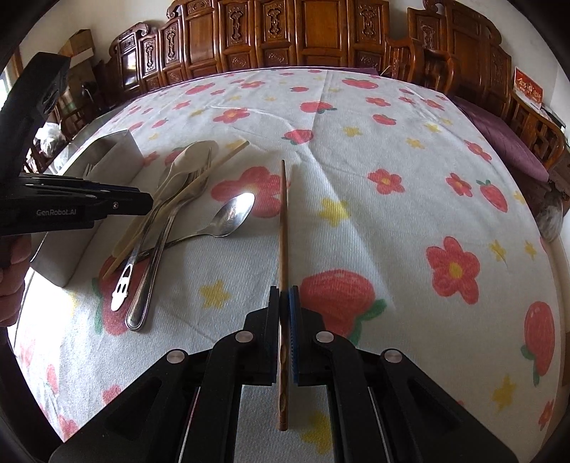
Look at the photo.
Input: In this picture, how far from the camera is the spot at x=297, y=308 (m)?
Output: Roughly 0.099 m from the viewpoint.
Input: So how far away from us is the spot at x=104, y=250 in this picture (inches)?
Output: 6.5 in.
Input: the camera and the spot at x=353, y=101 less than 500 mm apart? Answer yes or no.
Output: yes
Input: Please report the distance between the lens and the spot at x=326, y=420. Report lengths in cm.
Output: Close to 8.7 cm.
